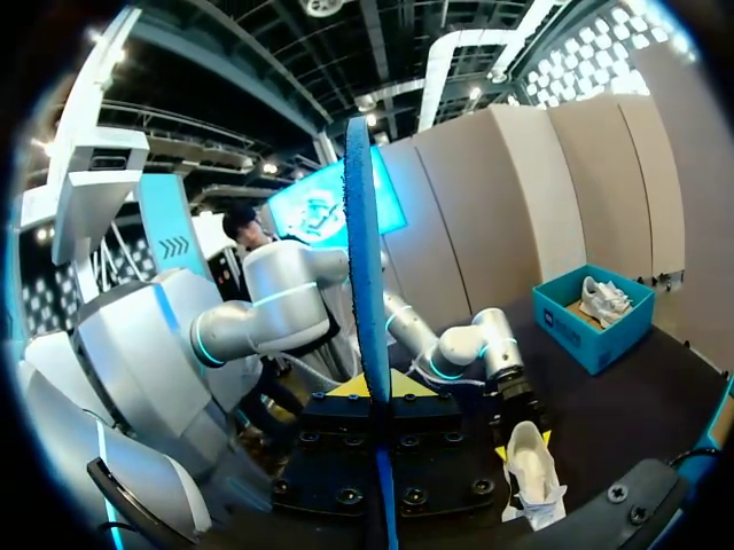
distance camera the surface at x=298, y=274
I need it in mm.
393
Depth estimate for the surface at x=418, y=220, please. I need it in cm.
198.1
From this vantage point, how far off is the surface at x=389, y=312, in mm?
639
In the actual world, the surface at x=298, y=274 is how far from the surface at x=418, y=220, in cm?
172.4
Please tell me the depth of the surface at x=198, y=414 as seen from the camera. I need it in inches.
10.8
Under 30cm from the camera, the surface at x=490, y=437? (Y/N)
N
